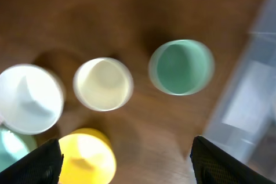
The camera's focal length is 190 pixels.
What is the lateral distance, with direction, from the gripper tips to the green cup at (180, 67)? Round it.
0.09 m right
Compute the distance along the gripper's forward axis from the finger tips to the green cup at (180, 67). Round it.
approx. 0.24 m
